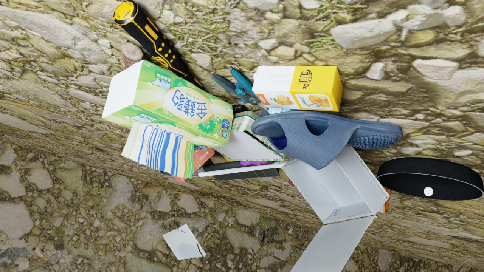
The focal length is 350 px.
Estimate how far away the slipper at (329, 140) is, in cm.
57.4
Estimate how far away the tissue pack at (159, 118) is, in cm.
57.1
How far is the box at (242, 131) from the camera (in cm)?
69.5
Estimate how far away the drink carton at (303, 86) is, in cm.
50.7
